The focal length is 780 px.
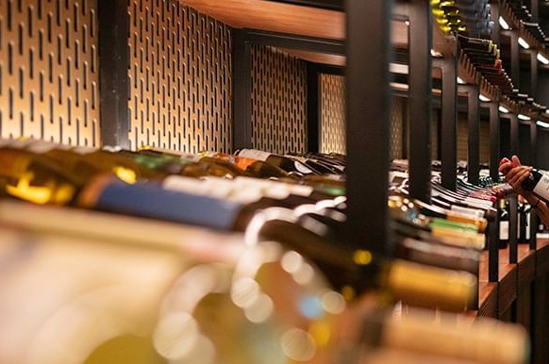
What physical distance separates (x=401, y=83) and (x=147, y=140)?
1125mm

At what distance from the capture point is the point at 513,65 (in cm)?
455

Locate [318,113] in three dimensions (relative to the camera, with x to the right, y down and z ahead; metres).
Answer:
(0.16, -0.25, 2.86)

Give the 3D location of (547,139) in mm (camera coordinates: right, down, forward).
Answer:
(2396, -381, 6690)

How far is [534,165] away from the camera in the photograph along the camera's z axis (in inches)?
211

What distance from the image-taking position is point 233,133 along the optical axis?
2271mm

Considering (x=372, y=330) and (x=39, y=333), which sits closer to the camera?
(x=39, y=333)

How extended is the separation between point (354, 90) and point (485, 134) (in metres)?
5.52

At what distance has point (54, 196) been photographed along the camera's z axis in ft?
2.15

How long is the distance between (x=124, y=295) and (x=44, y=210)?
17 centimetres

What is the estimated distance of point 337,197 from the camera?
92 centimetres

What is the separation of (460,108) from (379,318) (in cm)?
460

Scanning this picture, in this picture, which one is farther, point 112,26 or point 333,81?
point 333,81

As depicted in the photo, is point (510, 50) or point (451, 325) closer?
point (451, 325)

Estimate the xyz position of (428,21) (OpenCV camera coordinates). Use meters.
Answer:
(0.29, -0.30, 1.46)

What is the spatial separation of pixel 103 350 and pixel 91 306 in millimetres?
27

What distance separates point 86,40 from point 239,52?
32.1 inches

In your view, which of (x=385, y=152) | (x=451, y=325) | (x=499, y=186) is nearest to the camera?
(x=451, y=325)

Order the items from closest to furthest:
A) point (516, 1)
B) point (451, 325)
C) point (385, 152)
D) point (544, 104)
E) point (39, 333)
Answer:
point (39, 333), point (451, 325), point (385, 152), point (516, 1), point (544, 104)

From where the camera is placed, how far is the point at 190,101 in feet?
6.46

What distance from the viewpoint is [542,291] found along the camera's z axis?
4.85 meters

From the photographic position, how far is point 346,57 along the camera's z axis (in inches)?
31.1

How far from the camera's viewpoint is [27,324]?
0.30 m
